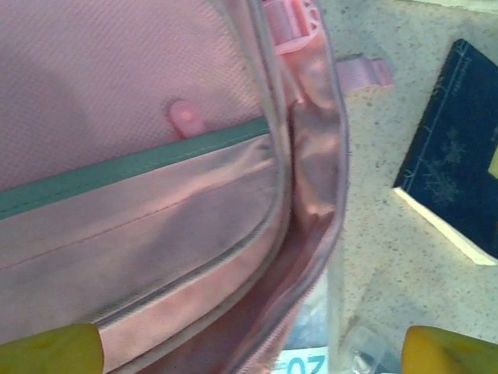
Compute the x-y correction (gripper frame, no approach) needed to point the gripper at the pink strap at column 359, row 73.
right 8.8cm, up 2.4cm
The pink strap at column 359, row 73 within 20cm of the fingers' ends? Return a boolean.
false
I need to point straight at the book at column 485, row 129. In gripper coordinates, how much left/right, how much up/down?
right 23.1cm, down 3.4cm
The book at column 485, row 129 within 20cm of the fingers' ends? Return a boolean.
false
